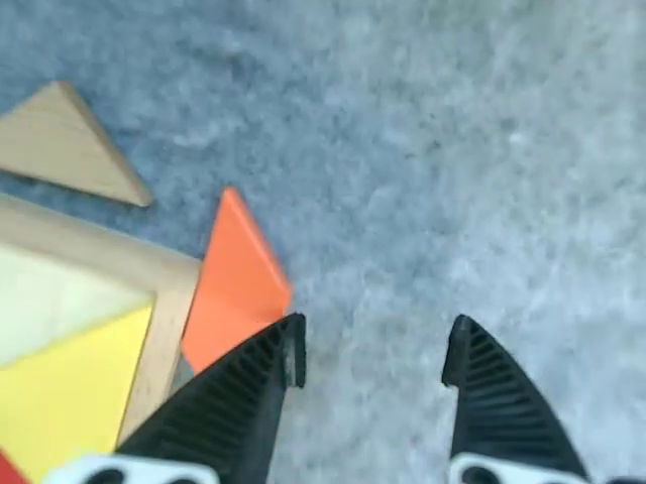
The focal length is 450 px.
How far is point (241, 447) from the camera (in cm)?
8.1
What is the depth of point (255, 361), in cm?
10.2
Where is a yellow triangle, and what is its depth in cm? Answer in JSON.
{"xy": [64, 400], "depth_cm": 13.3}
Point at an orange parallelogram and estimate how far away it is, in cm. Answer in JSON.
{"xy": [243, 292], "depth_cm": 12.6}
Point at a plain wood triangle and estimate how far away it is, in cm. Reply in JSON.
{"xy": [52, 140], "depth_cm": 11.0}
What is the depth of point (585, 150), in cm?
11.8
